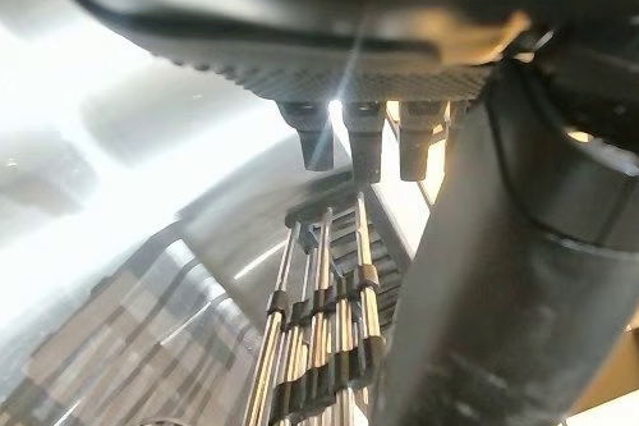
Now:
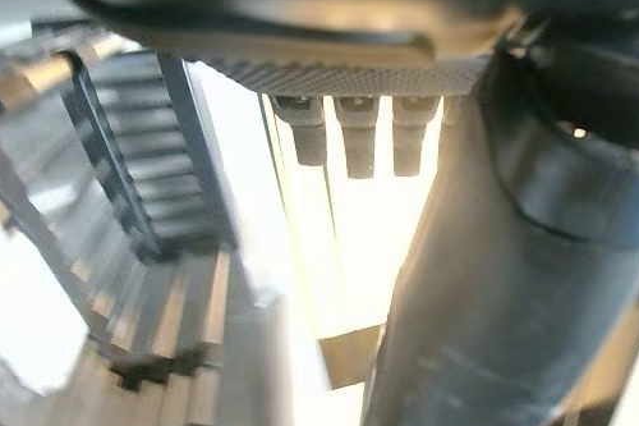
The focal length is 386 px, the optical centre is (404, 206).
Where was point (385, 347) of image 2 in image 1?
on the gripper
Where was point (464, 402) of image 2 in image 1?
on the gripper
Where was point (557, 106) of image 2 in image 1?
on the gripper
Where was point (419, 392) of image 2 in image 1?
on the gripper
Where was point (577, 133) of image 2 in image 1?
on the gripper
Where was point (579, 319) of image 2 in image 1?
on the gripper
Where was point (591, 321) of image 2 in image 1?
on the gripper
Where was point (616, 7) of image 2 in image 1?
on the gripper
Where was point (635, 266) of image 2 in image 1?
on the gripper
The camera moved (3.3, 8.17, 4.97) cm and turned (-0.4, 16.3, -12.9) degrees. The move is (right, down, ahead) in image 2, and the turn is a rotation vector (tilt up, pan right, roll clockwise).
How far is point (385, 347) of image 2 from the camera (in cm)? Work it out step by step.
Same point in image 1: it moves with the camera, so can't triangulate
Depth ≈ 7.9 cm
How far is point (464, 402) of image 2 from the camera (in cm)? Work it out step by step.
Same point in image 1: it moves with the camera, so can't triangulate
Depth ≈ 6.8 cm
